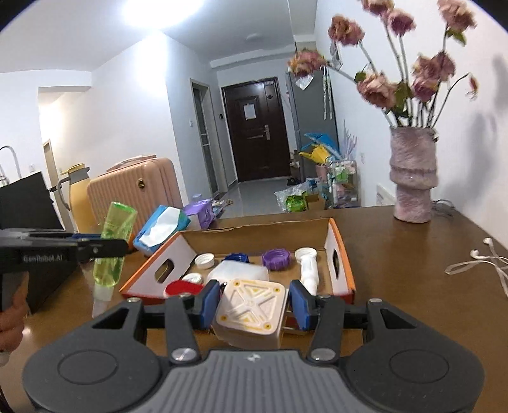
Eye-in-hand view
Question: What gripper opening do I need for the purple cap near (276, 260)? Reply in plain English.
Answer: Width-wise, the purple cap near (276, 260) comes in at 2.0 inches.

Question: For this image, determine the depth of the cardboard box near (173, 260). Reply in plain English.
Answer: The camera is separated from the cardboard box near (173, 260) by 17.9 inches.

